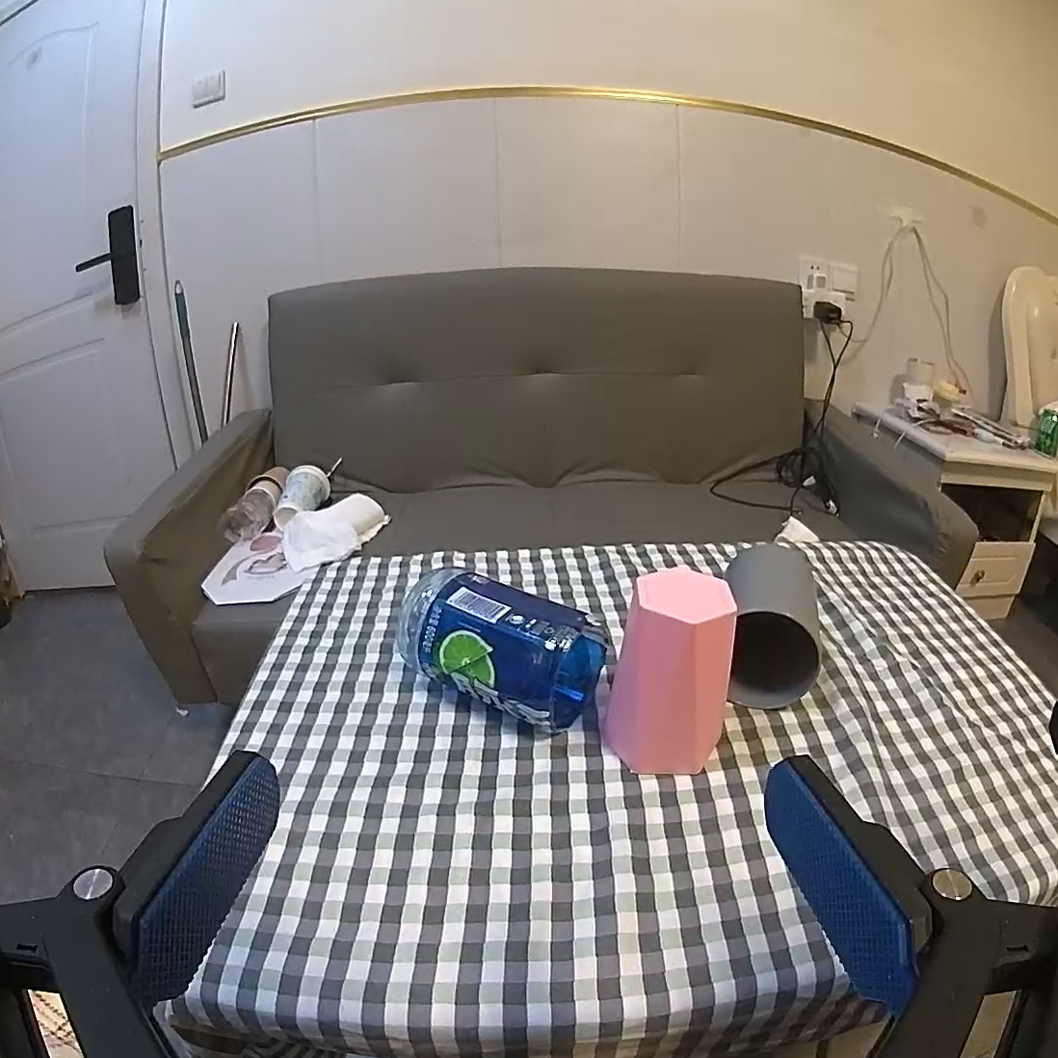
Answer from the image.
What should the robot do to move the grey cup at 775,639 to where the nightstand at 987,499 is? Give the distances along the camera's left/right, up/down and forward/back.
Right: 104.9 cm, up: 27.1 cm, forward: 81.6 cm
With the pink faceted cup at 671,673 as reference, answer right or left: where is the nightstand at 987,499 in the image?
Right
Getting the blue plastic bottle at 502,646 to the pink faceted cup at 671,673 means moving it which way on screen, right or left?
Right
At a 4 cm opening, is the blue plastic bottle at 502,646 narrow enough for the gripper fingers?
No
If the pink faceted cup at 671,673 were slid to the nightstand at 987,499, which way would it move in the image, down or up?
Up
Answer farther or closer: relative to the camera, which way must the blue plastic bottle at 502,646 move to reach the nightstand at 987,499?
Farther
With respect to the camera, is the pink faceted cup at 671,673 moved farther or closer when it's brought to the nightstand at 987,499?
Farther
